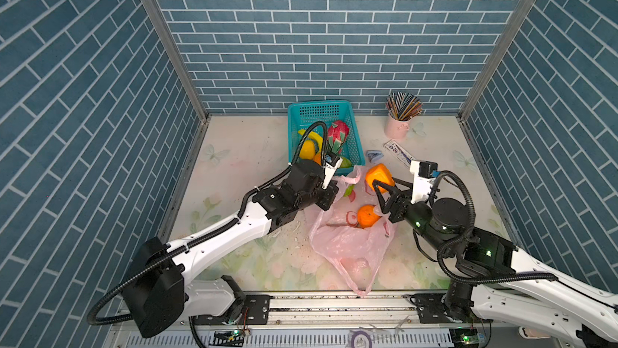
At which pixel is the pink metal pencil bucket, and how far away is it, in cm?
(395, 129), 109.1 cm
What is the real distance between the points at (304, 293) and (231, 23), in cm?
89.9
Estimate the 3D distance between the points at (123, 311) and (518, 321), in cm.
98.8
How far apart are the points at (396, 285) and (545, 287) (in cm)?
42.0
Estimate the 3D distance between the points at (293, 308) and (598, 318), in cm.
64.5
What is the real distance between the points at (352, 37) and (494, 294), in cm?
85.1
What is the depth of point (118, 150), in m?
0.745
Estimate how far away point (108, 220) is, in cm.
71.0
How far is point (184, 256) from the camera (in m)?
0.433
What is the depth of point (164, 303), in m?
0.396
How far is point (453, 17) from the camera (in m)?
0.928
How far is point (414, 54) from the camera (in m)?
1.039
